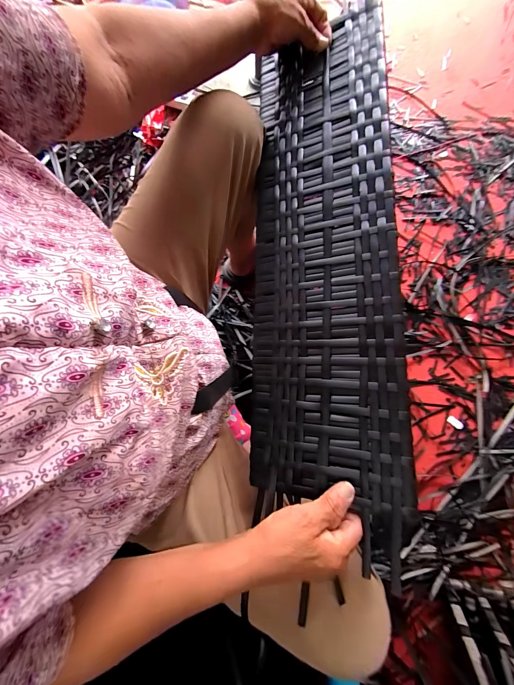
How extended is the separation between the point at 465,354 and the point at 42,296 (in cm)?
102.6

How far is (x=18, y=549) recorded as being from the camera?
0.149m

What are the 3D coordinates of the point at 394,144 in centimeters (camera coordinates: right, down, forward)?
(47.7, -69.4, 93.4)

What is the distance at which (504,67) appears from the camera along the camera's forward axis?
3.259 feet

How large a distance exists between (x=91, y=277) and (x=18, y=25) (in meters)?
0.189

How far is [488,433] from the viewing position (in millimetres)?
837

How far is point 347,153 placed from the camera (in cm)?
36.2

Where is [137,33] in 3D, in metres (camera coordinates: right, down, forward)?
(-0.121, -0.313, 0.252)

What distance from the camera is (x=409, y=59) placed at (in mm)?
983

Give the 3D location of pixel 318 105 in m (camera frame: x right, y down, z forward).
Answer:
(0.089, -0.351, 0.386)

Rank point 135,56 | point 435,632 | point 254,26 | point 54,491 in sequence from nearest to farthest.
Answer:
point 54,491
point 135,56
point 254,26
point 435,632

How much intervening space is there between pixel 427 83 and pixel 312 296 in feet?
3.966

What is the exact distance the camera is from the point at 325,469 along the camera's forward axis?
333 mm

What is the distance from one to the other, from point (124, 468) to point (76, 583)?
72 mm

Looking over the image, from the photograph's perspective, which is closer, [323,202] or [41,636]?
[41,636]

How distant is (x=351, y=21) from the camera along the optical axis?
0.380m

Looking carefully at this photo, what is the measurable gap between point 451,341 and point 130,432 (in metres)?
0.939

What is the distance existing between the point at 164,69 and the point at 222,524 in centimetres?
54.4

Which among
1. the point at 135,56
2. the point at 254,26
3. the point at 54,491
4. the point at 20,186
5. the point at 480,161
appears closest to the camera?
the point at 54,491

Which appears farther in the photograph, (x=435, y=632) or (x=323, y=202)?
(x=435, y=632)

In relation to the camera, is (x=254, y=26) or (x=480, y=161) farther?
(x=480, y=161)

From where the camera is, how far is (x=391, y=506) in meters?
0.302

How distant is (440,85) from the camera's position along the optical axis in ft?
3.187
